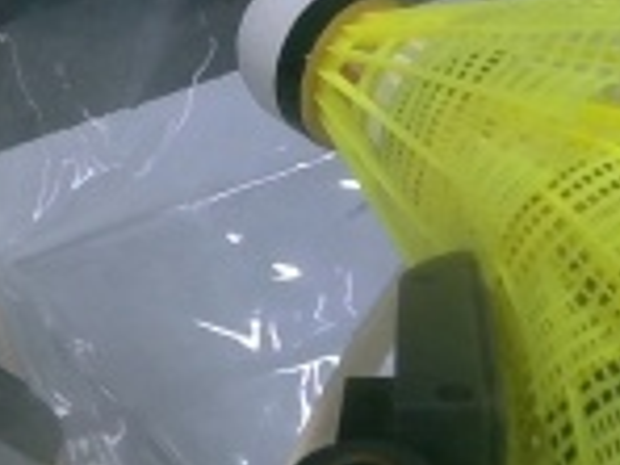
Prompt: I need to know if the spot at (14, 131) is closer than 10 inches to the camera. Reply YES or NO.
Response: NO

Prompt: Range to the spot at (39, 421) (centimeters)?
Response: 27.3

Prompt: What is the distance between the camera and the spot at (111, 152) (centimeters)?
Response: 44.5

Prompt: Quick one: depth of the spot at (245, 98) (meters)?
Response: 0.461

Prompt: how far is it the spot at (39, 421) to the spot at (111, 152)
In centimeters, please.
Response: 19.5

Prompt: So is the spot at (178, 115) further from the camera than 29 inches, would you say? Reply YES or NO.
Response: NO

